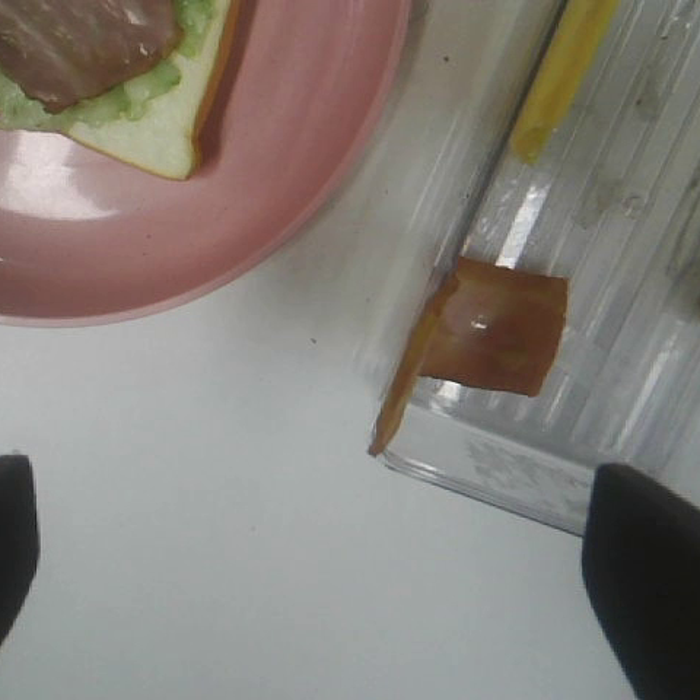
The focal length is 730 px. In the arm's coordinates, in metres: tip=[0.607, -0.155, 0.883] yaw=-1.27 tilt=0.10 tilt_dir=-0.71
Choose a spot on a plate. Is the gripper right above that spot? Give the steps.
Plate: at (18, 226)
Spot straight below the gripper: (277, 293)
Gap right in the image ≈ -0.082 m
Gap up in the image ≈ 0.023 m
Image right, in the arm's axes = (cos(yaw), sin(yaw)) = (cos(-1.27), sin(-1.27)) = (0.296, -0.955)
Image up, in the arm's axes = (-sin(yaw), cos(yaw)) = (0.955, 0.296)
Move = gap right × image right + gap up × image up = -0.082 × (0.296, -0.955) + 0.023 × (0.955, 0.296) = (-0.002, 0.085) m
Goal = tip + move = (0.607, -0.155) + (-0.002, 0.085) = (0.605, -0.070) m
Length of the move = √((-0.002)² + 0.085²) = 0.085 m
Lined up (within 0.02 m)? 0.085 ≥ 0.02, so no
